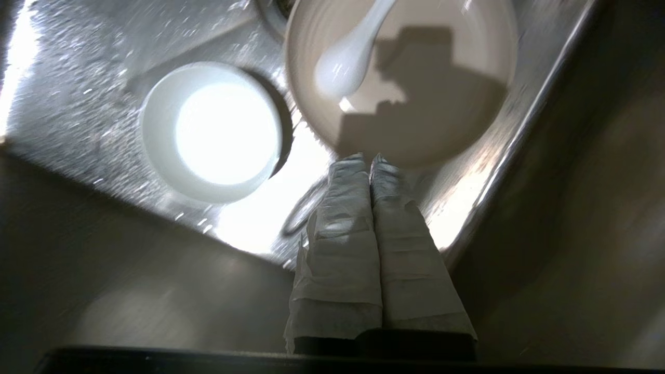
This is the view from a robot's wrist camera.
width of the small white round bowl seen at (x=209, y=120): 0.130 m
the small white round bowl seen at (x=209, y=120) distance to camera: 0.317 m
